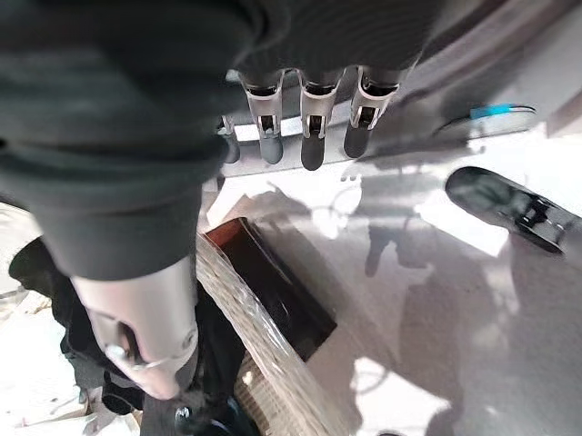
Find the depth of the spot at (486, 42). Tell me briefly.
About 21.2cm from the camera.

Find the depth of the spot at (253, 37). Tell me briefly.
About 5.5cm from the camera.

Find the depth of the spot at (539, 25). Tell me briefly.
About 19.2cm from the camera.

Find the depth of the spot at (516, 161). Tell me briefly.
About 43.7cm from the camera.

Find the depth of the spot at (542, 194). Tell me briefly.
About 41.8cm from the camera.

